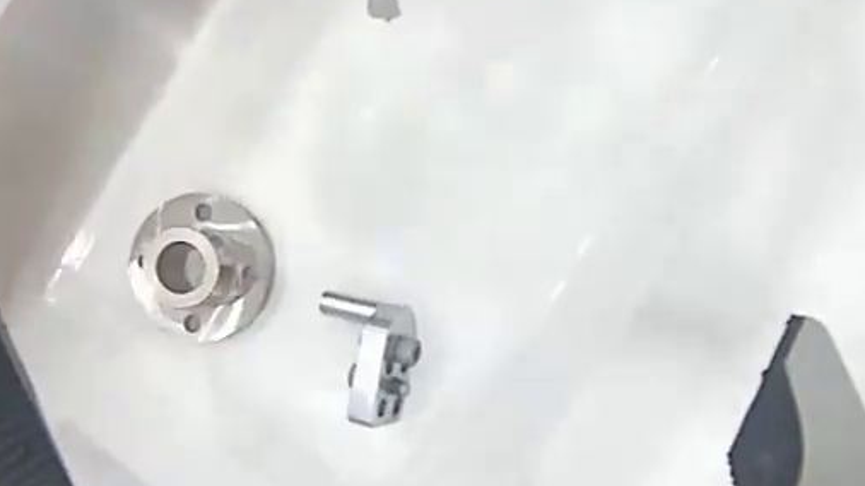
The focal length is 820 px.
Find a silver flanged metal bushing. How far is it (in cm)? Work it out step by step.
Location: (200, 259)
Opposite edges: (159, 207), (245, 326)
Apparent span = √((245 − 159)² + (326 − 207)²) = 147 px
True span ≈ 5.4 cm
Depth = focal length × true span / apparent span = 820 × 5.4 / 147 = 30.1 cm
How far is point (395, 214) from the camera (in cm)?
30.0
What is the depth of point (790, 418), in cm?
10.1
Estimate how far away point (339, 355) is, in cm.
30.7
